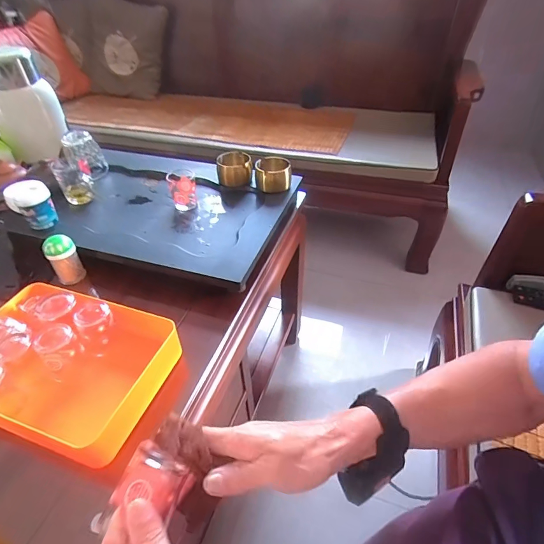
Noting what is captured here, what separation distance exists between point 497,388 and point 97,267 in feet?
2.129

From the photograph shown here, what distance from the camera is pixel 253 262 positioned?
0.646 m

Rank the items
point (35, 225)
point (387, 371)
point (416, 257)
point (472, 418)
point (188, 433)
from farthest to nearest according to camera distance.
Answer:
point (416, 257) > point (387, 371) > point (35, 225) > point (472, 418) > point (188, 433)

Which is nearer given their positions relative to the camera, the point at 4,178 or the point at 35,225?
the point at 35,225

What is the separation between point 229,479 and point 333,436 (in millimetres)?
97

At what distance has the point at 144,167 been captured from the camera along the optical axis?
90.8 cm

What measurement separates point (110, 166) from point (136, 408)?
2.111 ft

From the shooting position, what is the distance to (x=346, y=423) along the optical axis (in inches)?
13.22

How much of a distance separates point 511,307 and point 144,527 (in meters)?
0.750

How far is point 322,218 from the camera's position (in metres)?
1.493

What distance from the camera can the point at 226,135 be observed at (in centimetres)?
144.5

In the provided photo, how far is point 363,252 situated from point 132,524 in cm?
133.1

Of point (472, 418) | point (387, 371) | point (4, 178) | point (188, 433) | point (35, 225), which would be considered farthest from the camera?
point (387, 371)

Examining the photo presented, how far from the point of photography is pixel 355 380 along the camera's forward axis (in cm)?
110.4

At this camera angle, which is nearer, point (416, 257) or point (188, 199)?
point (188, 199)

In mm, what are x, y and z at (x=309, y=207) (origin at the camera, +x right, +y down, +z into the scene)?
(148, -249, 1439)

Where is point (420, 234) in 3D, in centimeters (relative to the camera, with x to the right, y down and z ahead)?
(52.6, -13.4, 130.7)

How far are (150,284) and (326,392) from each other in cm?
65.1

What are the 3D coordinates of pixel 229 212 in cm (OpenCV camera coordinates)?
(-8.7, -12.3, 76.3)

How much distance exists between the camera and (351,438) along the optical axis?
325mm

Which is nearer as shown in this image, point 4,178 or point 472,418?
point 472,418

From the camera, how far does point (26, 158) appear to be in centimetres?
88.2

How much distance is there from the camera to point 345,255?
58.47 inches
